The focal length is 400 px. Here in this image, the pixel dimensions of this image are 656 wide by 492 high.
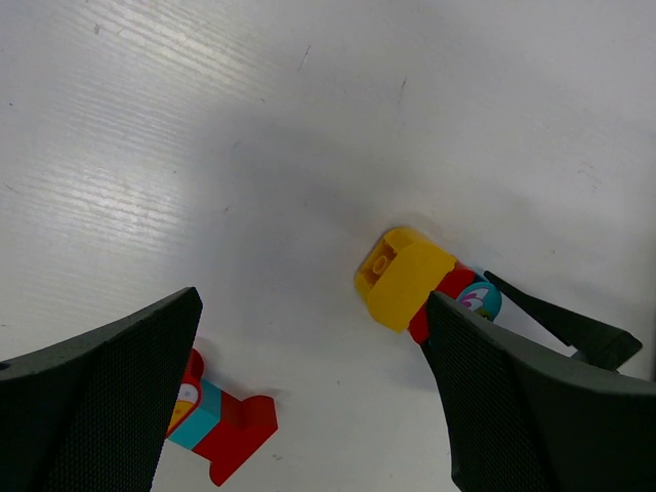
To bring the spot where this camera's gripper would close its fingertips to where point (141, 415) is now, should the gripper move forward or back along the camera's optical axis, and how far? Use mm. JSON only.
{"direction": "back", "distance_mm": 44}

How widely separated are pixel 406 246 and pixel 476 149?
0.09 metres

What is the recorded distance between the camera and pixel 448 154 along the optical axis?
0.899ft

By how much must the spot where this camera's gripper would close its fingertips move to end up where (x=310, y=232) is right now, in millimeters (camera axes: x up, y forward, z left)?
(29, 121, 5)

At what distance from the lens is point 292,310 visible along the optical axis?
0.940 ft

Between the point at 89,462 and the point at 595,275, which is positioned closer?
the point at 89,462

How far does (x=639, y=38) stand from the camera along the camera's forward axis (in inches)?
10.94

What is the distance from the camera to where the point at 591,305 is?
35.5 centimetres

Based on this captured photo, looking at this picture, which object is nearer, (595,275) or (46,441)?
(46,441)

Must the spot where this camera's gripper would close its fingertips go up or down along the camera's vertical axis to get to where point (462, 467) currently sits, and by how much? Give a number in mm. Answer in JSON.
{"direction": "down", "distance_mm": 43}

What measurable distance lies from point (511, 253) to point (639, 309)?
0.17 metres

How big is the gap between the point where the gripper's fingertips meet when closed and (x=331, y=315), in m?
0.15

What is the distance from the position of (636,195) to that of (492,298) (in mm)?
167

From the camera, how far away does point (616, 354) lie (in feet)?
0.60

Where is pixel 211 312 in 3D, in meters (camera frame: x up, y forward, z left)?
(-0.043, 0.273, 0.078)

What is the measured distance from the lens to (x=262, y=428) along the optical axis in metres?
0.28

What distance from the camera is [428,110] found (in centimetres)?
26.0

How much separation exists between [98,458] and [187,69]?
0.20 metres

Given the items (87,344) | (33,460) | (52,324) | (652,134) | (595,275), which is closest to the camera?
(33,460)

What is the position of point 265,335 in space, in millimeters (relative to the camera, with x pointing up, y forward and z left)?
(-63, 288, 44)

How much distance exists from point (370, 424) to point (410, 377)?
0.05 m

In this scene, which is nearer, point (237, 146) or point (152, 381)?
point (152, 381)

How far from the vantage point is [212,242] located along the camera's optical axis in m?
0.26

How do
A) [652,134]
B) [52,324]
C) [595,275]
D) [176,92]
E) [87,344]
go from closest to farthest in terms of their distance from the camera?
[87,344] < [176,92] < [52,324] < [652,134] < [595,275]

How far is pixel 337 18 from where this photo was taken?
0.23 m

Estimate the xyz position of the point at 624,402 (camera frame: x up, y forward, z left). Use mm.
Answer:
(-20, 51, -39)

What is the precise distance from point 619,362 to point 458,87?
0.18m
